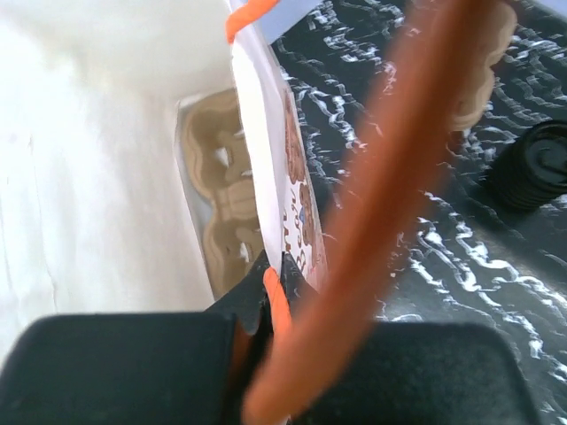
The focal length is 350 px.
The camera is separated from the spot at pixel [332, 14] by 0.641 metres.
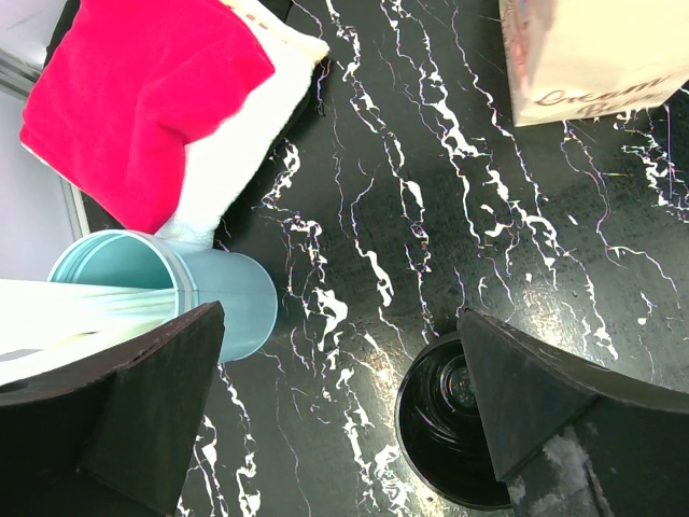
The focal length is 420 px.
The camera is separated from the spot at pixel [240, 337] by 0.352 metres.
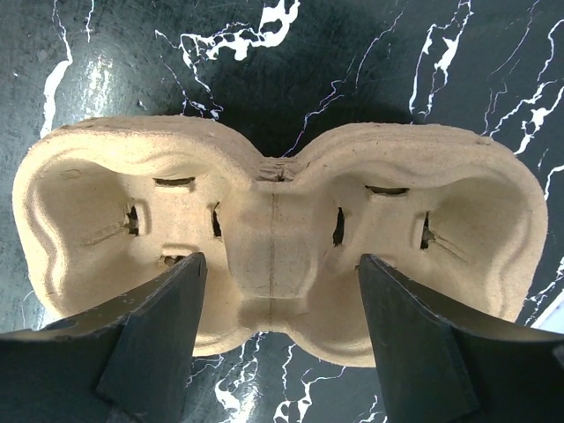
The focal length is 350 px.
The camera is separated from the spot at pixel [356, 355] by 0.157 metres.
